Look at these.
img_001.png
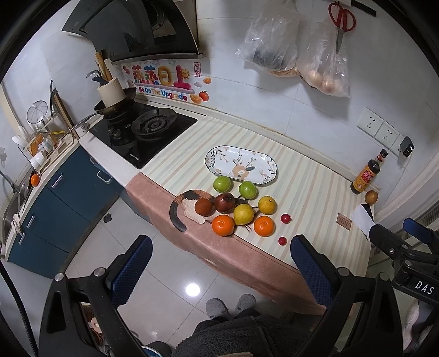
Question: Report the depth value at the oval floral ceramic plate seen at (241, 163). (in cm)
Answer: 65.2 cm

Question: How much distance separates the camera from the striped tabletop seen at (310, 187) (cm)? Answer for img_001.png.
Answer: 59.7 cm

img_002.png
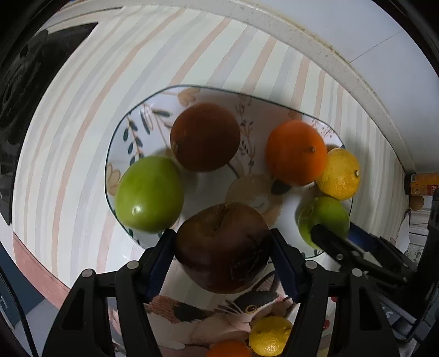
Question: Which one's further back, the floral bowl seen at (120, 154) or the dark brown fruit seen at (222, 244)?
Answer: the floral bowl

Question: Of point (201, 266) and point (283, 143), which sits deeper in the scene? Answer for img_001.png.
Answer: point (201, 266)

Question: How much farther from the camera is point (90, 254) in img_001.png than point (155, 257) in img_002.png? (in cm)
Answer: 103.8 cm

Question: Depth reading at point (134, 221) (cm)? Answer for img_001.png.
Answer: 132.7 cm

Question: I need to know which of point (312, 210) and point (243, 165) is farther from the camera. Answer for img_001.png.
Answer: point (243, 165)

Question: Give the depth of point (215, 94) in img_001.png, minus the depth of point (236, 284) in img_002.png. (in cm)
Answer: 64.5 cm

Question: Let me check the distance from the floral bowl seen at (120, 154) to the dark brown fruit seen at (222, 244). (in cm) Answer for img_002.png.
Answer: 11.5 cm

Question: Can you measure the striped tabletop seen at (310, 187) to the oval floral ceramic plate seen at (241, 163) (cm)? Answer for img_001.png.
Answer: 29.0 cm

